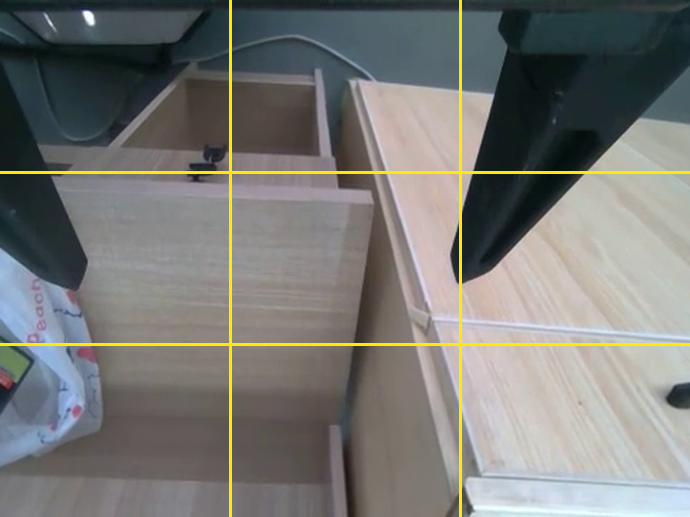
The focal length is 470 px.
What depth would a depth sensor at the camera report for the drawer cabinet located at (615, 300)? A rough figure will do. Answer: 445 mm
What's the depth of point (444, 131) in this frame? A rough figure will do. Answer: 775 mm
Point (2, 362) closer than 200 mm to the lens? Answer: no
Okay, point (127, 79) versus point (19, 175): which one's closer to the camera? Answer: point (19, 175)
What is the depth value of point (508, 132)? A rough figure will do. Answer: 97 mm
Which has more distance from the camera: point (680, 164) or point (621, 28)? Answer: point (680, 164)
